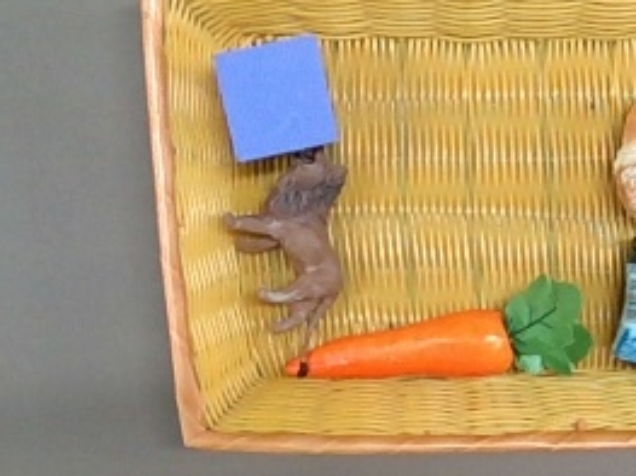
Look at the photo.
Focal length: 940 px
At what distance from the camera does the surface at 395,148 appear? Report lengths in centimeters. It's about 59.7 cm away.
depth from camera for the yellow basket at 448,56
Report lengths in centimeters. Close to 59.3 cm.
What's the depth to the surface at 455,266? Report lengths in centimeters. About 59.3 cm.
Report the depth value at the surface at 475,450. Report lengths in centimeters. It's 54.5 cm away.
Less than 90 cm from the camera: is that where the surface at 315,387 is? Yes.
What's the distance to the surface at 235,438 from the camera position? Report lengths in centimeters. Looks like 55.4 cm.
What's the range from the camera to the surface at 482,286? Report lengths in centimeters. Its depth is about 59.1 cm.
